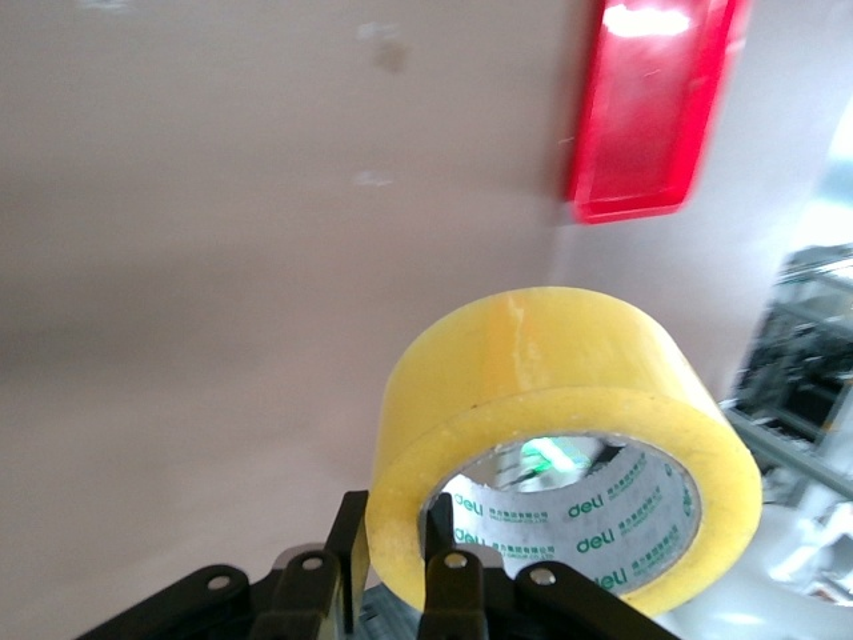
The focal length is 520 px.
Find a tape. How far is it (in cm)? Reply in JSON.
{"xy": [547, 406], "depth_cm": 11.5}
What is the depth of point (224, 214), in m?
0.462
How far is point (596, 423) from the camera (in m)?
0.118
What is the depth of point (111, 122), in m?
0.388
